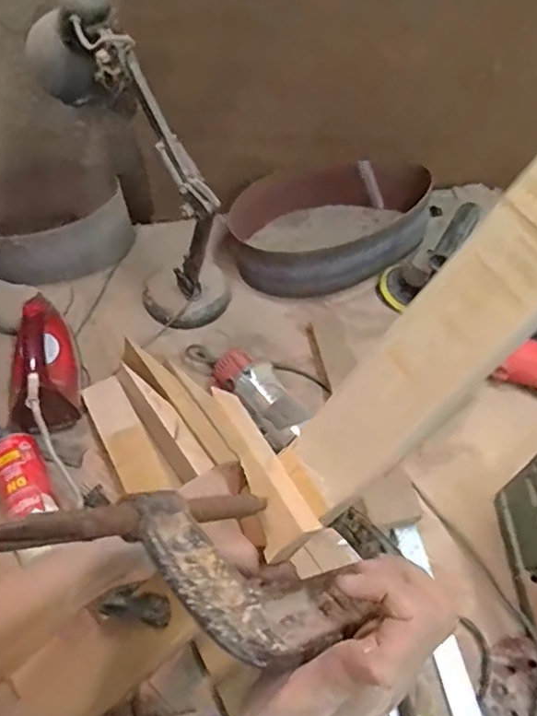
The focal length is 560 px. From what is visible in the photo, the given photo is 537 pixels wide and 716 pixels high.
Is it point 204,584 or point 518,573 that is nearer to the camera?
point 204,584

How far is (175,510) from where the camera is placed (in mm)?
304

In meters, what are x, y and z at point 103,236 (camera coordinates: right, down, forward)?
(-0.284, -0.209, 0.974)

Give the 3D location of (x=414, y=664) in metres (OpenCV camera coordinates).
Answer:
(0.074, 0.156, 0.284)

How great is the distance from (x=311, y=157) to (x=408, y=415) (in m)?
0.73

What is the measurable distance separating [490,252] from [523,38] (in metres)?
0.67

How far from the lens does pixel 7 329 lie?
934 mm

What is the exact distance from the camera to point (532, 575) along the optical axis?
69.0 centimetres

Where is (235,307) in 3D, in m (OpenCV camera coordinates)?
(-0.056, -0.084, 0.949)

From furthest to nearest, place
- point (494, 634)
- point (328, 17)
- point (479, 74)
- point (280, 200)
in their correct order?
point (280, 200)
point (479, 74)
point (328, 17)
point (494, 634)

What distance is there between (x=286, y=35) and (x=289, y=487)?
0.65 m

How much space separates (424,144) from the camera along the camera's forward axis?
96.2 cm

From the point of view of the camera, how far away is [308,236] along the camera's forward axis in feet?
3.31

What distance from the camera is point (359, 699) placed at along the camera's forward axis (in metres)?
0.27

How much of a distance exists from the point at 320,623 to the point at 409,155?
2.790ft

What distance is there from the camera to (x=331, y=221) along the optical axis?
103.5cm

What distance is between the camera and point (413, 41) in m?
0.82

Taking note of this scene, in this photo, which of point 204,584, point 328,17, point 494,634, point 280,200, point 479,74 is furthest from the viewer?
point 280,200

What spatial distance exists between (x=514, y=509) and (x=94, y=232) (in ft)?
2.57

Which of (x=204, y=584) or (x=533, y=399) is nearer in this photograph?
(x=204, y=584)

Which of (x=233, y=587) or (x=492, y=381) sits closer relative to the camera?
(x=233, y=587)

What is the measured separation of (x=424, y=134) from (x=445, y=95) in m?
0.07

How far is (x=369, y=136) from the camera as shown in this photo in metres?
0.95
